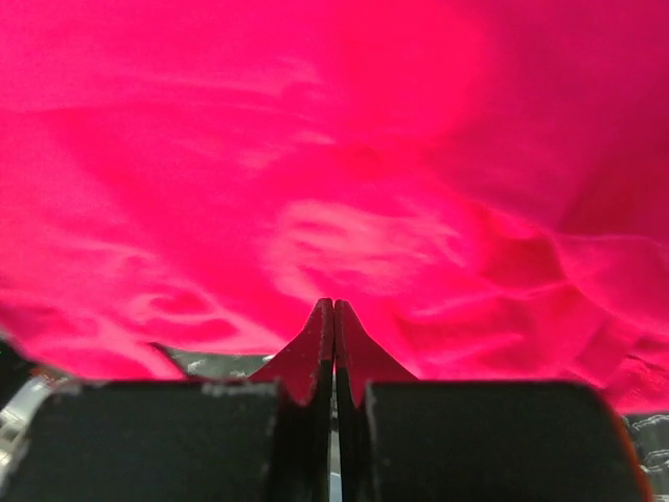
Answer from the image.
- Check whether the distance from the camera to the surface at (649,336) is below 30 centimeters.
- Yes.
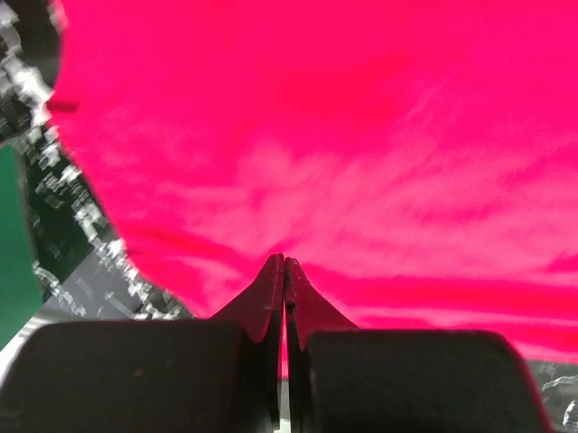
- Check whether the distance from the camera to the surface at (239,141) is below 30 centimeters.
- Yes.
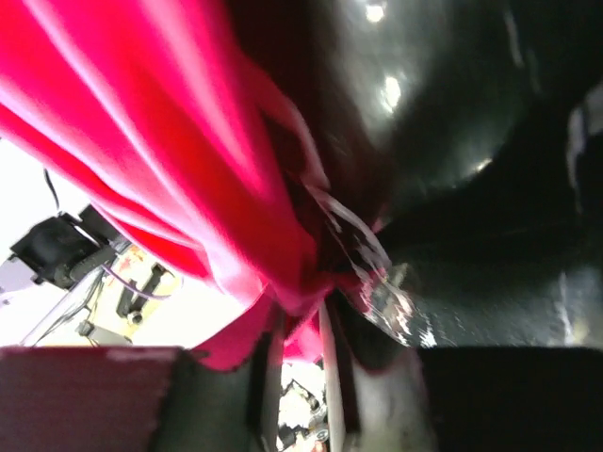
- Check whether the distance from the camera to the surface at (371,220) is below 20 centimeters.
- Yes.
